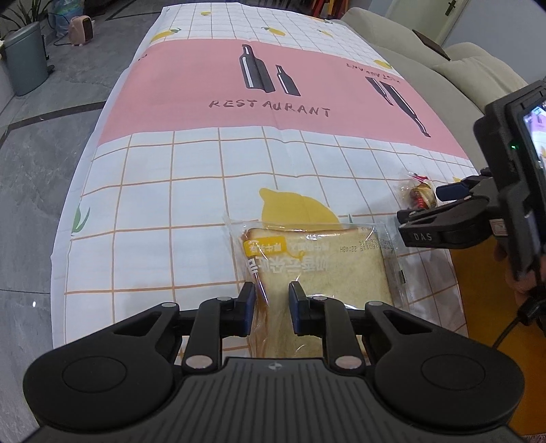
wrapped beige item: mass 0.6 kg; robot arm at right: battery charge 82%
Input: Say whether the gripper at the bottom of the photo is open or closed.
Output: The gripper is open, with a gap between its fingers.
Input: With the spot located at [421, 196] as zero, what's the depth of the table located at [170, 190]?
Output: -47 mm
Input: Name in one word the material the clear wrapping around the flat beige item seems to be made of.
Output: Plastic
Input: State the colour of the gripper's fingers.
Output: The gripper's fingers are black.
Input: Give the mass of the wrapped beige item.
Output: 0.6 kg
